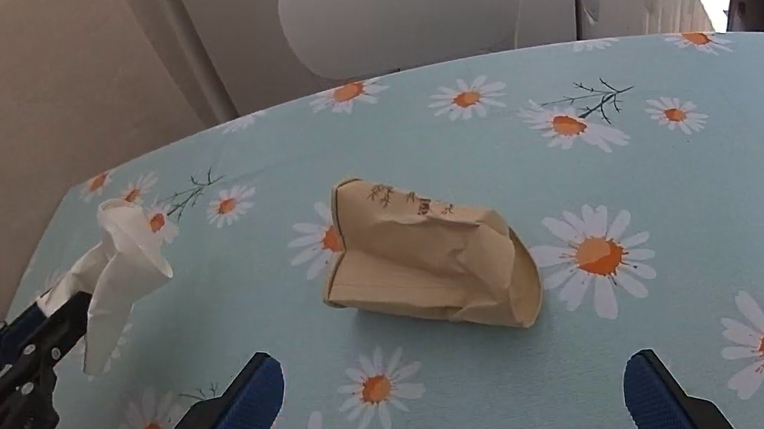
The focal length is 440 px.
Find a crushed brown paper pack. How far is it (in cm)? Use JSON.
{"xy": [415, 254], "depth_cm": 16.4}
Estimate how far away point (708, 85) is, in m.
0.261
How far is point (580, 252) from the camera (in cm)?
19.7
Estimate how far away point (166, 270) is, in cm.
17.6
